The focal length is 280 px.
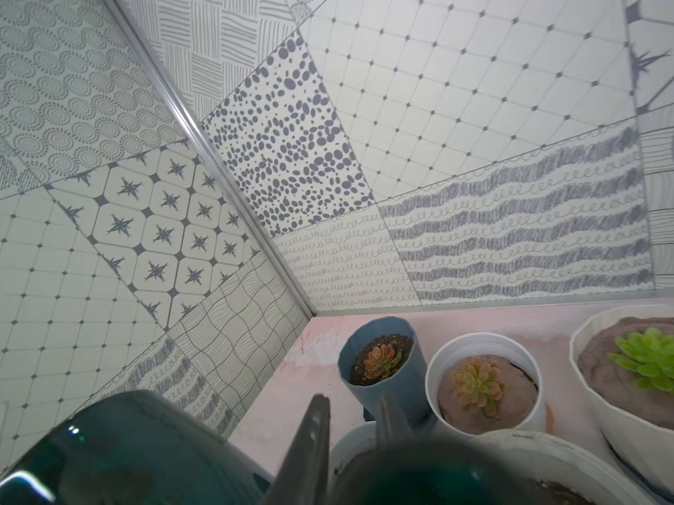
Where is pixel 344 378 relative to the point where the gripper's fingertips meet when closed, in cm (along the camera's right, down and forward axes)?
(0.8, 13.7, 35.5)

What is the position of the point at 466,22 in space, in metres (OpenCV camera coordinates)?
(0.185, -0.306, 0.387)

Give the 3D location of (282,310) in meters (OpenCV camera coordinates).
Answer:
(-0.166, 0.168, 0.892)

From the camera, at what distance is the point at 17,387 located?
0.477m

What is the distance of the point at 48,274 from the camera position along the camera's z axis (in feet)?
1.705

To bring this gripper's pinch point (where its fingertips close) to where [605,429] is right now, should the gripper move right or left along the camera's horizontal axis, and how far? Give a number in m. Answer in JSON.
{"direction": "right", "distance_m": 0.269}

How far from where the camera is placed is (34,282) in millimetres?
507

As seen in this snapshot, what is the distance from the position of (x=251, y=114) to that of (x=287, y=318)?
550mm

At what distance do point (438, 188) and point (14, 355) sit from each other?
75.7cm

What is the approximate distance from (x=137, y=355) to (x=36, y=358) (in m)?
0.140

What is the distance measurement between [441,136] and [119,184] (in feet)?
2.164

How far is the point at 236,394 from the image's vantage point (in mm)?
740

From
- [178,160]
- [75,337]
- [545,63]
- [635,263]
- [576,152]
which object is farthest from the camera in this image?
[178,160]

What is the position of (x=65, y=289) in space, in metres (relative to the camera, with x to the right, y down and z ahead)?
(-0.487, 0.061, 0.532)

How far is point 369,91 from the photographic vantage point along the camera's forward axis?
501 millimetres

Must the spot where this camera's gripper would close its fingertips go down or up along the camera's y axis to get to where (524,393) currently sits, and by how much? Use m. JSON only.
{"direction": "down", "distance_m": 0.102}

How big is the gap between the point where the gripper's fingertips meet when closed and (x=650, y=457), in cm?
33.4

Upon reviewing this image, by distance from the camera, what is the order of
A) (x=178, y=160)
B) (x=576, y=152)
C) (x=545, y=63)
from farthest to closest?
(x=178, y=160), (x=576, y=152), (x=545, y=63)

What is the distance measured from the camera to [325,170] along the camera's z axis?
2.087 ft

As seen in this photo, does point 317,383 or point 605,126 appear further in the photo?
point 317,383

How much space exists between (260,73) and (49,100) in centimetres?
39.5

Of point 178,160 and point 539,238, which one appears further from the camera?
point 178,160

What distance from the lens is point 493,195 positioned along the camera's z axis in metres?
0.488

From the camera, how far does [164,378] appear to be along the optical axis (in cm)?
62.8

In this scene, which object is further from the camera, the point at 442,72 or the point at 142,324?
the point at 142,324

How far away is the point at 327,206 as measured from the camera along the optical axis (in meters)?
0.688
